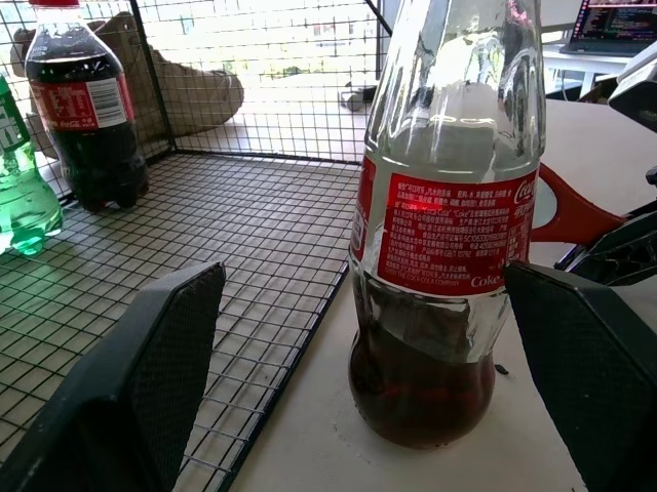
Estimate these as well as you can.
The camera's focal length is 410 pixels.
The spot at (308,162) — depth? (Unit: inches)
About 16 in.

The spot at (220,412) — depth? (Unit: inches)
About 6 in.

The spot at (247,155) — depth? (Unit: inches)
About 17 in.

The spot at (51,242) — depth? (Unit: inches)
About 11 in.

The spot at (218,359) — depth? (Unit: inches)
About 8 in.

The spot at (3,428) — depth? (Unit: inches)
About 6 in.

